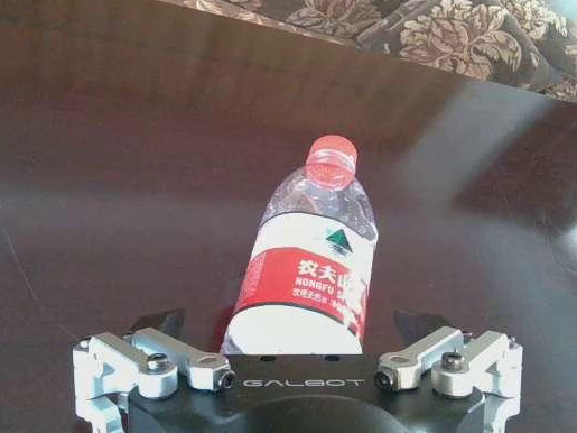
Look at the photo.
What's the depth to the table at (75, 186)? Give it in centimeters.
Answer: 25.1 cm
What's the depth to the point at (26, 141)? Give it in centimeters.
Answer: 25.5 cm
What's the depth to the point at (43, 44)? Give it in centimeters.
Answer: 30.5 cm
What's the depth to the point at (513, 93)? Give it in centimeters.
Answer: 56.6 cm
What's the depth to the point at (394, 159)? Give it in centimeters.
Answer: 38.6 cm
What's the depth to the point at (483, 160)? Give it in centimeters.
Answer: 44.2 cm
